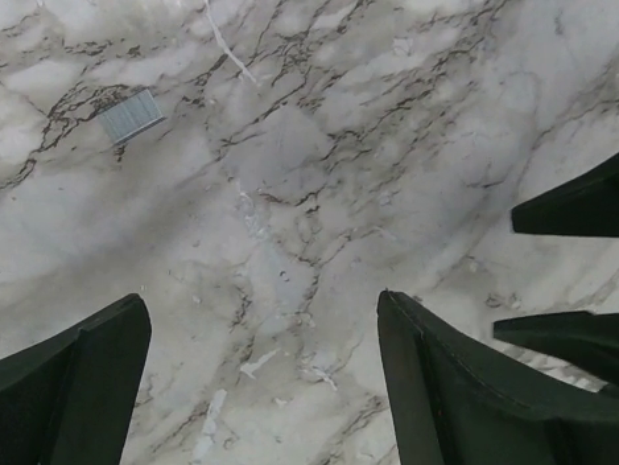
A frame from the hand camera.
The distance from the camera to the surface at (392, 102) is 23.7 cm.
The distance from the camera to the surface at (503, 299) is 30.1 cm.
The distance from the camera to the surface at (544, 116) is 28.3 cm.
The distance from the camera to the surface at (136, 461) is 21.9 cm.
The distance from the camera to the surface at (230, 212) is 21.3 cm.
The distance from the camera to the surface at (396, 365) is 12.7 cm.
